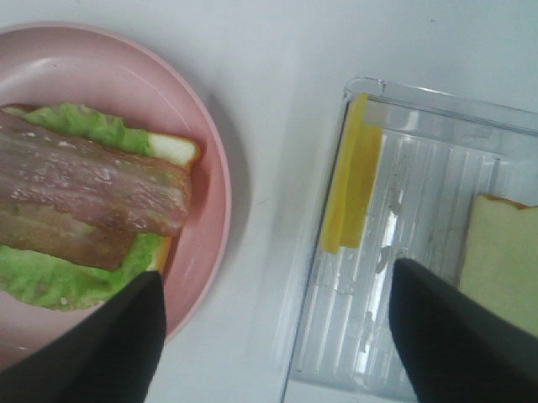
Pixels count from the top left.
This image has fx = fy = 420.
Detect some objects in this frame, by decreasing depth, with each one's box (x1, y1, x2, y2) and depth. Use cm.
1. clear plastic container: [289, 79, 538, 400], 28.1 cm
2. yellow cheese slice: [319, 94, 382, 254], 26.8 cm
3. pink plate: [0, 24, 231, 369], 26.2 cm
4. bread slice: [0, 104, 201, 272], 24.9 cm
5. green lettuce leaf: [0, 103, 161, 311], 24.2 cm
6. bacon slice: [0, 200, 134, 271], 24.0 cm
7. bacon slice: [0, 112, 191, 236], 24.0 cm
8. bread slice: [459, 195, 538, 336], 23.8 cm

